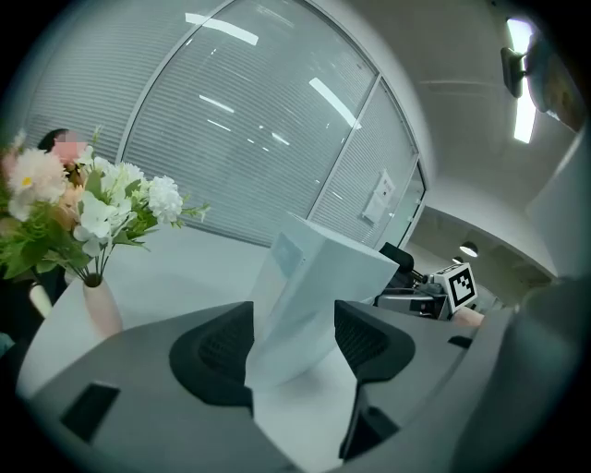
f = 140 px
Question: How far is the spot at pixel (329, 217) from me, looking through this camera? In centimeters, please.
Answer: 111.4 cm.

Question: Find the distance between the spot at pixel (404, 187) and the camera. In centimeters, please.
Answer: 153.2 cm.

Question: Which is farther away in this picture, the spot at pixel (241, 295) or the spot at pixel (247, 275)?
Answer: The spot at pixel (247, 275).

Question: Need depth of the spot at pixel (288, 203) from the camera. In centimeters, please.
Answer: 90.0 cm.

